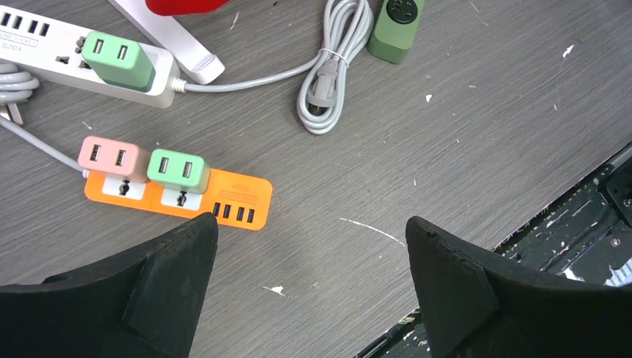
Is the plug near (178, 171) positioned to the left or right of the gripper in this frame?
Left.

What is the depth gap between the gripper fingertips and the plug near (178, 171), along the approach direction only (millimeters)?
82 millimeters.

